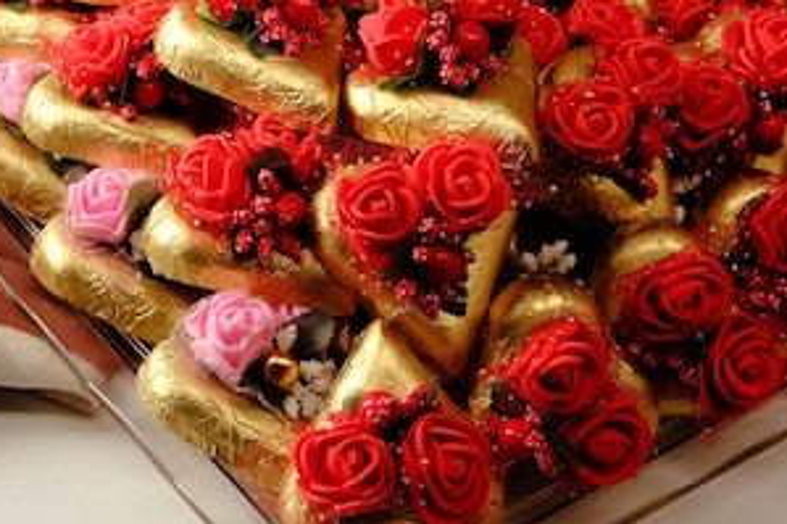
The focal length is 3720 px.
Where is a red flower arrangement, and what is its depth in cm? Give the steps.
Position in the image: (396, 464)
Endpoints: (293, 467), (490, 464)
Apparent span = √((490 - 293)² + (467 - 464)²) = 197 px
Real span ≈ 3.5 cm
Depth = focal length · real span / apparent span = 3720 · 3.5 / 197 = 66.1 cm
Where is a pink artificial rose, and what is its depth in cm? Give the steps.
Position in the image: (232, 333)
Endpoints: (193, 348), (298, 306)
Apparent span = √((298 - 193)² + (348 - 306)²) = 113 px
Real span ≈ 2.1 cm
Depth = focal length · real span / apparent span = 3720 · 2.1 / 113 = 69.1 cm
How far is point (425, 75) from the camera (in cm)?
70.7
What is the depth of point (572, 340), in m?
0.67
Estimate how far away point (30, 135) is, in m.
0.73
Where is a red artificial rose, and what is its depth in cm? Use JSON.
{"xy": [446, 470], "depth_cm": 65.5}
